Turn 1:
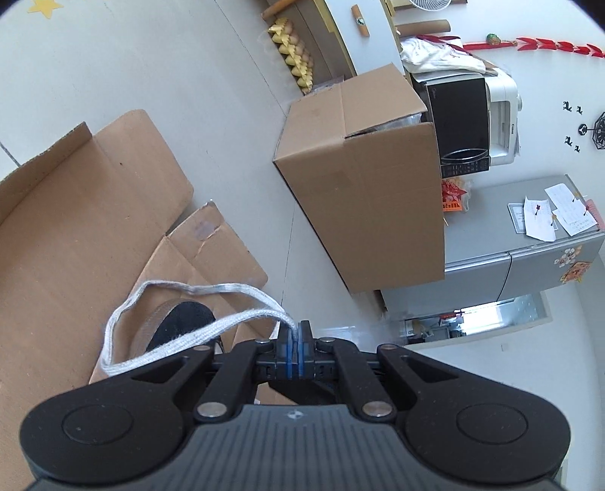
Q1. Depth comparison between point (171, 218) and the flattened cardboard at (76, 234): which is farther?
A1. Point (171, 218)

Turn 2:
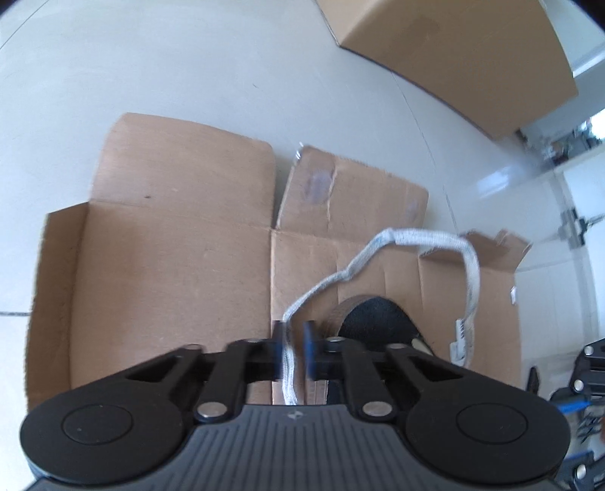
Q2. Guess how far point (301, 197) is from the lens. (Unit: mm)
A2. 189 mm

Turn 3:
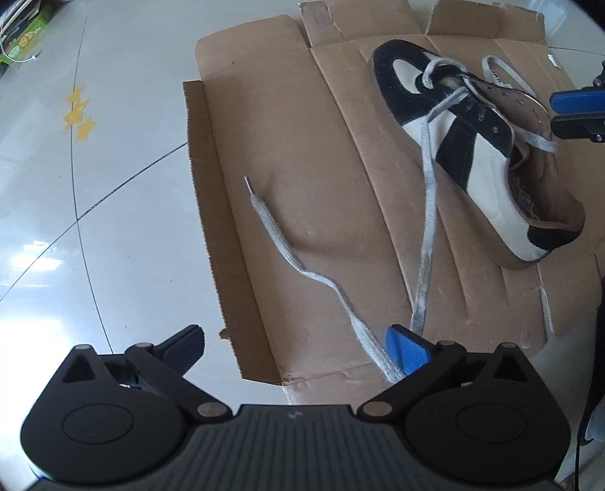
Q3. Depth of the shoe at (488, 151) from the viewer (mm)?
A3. 146 mm

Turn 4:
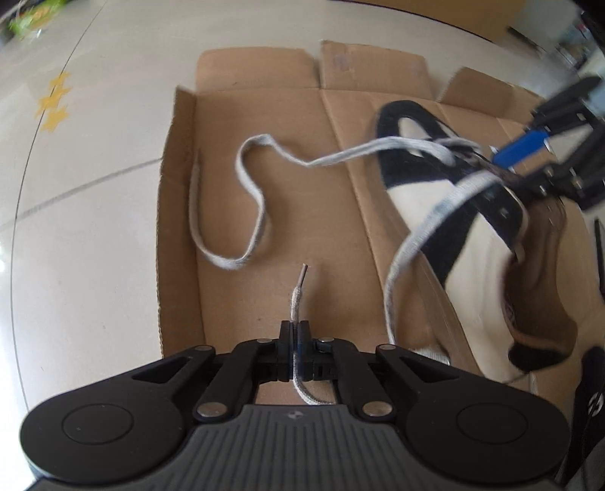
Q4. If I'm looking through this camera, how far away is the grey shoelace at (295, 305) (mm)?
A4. 175 mm

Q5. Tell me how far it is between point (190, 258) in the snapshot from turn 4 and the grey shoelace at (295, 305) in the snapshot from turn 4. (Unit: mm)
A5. 76 mm

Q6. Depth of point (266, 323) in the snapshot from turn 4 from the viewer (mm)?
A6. 174 mm

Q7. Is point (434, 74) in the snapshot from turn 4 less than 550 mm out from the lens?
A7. Yes

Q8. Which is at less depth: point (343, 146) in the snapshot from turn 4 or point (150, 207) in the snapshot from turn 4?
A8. Point (150, 207) in the snapshot from turn 4

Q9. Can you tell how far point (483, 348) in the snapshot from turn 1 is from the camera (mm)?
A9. 2571 mm

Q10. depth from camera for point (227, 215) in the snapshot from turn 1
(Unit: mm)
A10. 387 mm

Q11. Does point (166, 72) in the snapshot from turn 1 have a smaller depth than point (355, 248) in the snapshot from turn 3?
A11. No

